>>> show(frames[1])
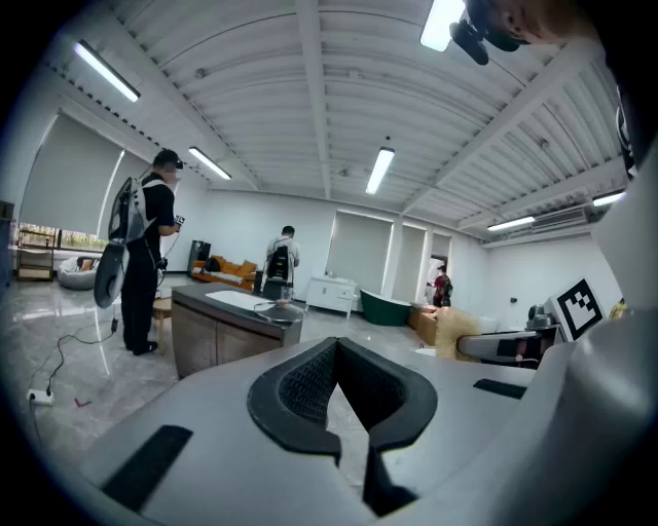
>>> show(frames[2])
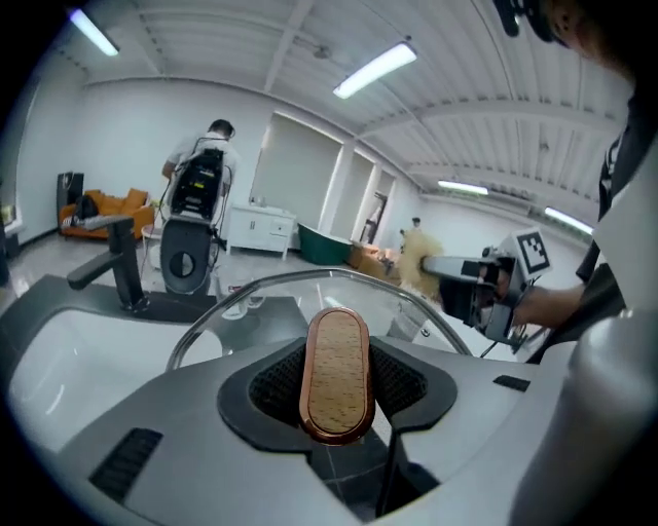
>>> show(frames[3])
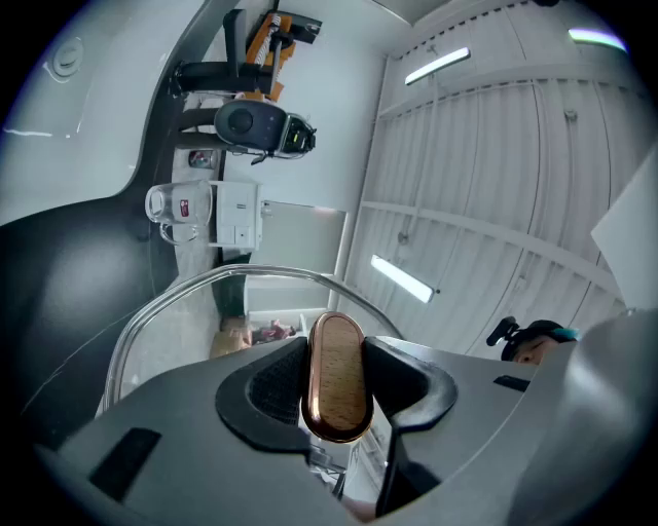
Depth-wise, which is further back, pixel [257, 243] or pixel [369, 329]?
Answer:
Pixel [369, 329]
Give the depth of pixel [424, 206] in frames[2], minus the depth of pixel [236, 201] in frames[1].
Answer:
0.66 metres
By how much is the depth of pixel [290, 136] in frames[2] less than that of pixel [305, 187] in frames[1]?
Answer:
1.35 metres
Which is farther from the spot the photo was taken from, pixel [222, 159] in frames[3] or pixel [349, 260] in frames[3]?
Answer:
Pixel [349, 260] in frames[3]
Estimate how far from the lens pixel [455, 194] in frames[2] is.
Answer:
3.66 metres
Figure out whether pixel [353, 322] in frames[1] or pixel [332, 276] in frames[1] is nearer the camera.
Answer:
Pixel [353, 322] in frames[1]
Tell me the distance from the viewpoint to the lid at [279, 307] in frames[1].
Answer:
0.88 metres
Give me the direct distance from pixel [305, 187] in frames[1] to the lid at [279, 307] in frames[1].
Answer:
3.61 metres
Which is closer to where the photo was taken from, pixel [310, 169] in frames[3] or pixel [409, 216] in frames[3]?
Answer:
Pixel [409, 216] in frames[3]
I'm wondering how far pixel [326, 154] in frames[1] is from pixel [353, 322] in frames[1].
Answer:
3.16 metres
